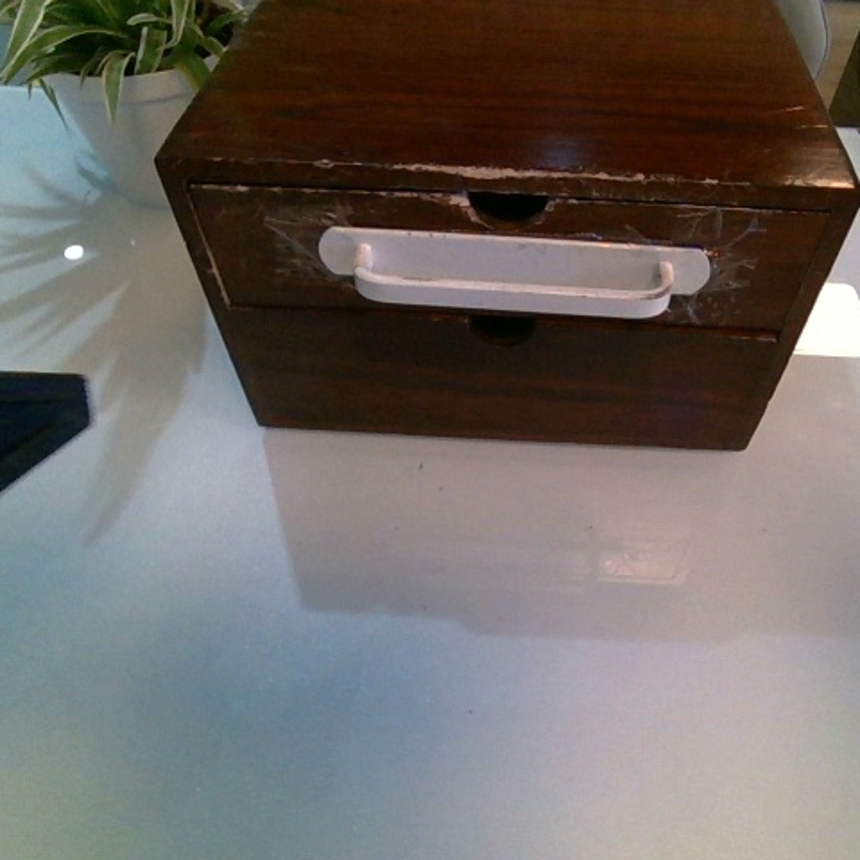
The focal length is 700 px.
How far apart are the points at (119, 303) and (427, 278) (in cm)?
37.2
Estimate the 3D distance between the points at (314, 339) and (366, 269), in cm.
7.9
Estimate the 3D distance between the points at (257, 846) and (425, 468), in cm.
24.6
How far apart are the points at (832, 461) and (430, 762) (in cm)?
37.3
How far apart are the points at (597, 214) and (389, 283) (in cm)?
11.4
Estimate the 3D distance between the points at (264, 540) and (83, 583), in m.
0.110
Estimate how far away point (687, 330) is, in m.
0.421
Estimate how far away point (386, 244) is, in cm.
36.5
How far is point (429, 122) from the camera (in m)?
0.380
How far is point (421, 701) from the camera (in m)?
0.407
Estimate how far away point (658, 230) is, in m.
0.366
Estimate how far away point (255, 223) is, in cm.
38.0
